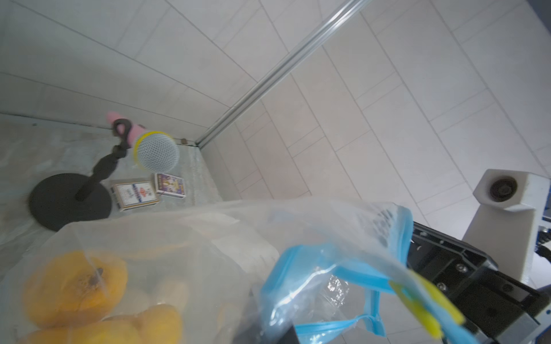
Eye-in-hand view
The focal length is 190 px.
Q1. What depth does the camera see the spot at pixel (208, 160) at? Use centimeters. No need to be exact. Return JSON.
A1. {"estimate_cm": 79}

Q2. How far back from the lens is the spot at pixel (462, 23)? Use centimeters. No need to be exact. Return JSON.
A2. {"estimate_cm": 47}

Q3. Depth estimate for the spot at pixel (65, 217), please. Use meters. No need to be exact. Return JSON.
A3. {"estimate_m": 0.33}

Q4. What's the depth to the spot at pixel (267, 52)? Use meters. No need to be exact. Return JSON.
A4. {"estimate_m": 0.55}

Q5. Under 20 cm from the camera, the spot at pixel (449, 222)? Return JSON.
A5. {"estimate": false}

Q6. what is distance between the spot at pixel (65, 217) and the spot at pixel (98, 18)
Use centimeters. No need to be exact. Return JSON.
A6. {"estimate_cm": 31}

